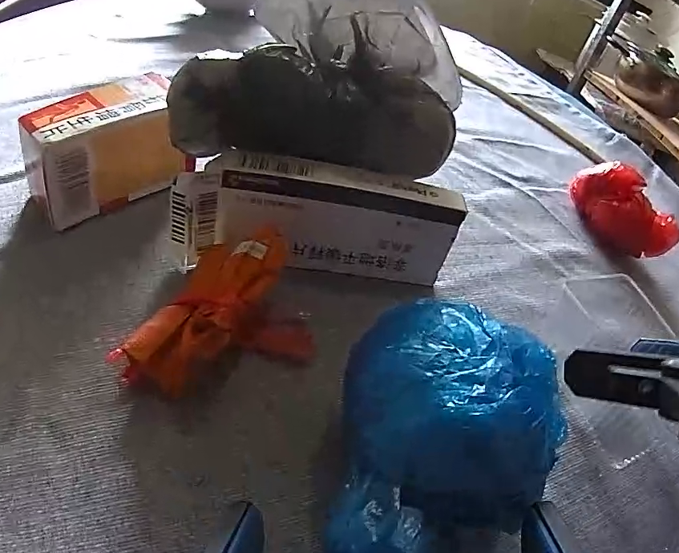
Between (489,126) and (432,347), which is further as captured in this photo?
(489,126)

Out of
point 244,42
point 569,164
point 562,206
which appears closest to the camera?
point 562,206

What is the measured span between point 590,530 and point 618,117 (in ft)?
4.141

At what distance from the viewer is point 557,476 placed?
0.170m

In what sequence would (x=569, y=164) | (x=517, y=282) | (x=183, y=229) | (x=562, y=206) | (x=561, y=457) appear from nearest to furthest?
(x=561, y=457), (x=183, y=229), (x=517, y=282), (x=562, y=206), (x=569, y=164)

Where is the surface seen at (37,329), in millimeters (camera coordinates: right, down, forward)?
(-122, 14, 171)

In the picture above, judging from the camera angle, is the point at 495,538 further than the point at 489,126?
No

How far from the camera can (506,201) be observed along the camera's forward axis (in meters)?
0.313

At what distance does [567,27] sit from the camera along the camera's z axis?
4.669ft

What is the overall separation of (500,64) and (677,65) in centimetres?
114.6

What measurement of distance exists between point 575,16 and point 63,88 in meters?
1.643

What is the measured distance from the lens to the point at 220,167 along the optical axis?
19.2cm

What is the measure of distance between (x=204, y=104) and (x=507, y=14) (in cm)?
159.6

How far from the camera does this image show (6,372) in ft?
0.506

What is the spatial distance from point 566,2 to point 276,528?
1.777 meters

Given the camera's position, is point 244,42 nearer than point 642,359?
No

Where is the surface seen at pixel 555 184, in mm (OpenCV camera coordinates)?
(166, -79, 358)

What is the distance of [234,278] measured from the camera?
0.571ft

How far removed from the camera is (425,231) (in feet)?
0.689

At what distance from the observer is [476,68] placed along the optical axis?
546mm

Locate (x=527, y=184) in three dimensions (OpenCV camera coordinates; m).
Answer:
(0.135, -0.072, 0.342)

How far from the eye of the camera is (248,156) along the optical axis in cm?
19.7

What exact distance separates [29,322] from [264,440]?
11.1 centimetres
